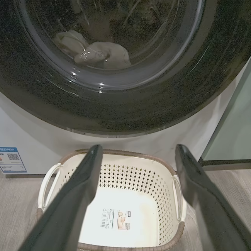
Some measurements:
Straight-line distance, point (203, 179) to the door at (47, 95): 0.36 m.
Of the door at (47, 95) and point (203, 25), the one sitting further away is the door at (47, 95).
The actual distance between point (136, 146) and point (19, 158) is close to 0.31 m.
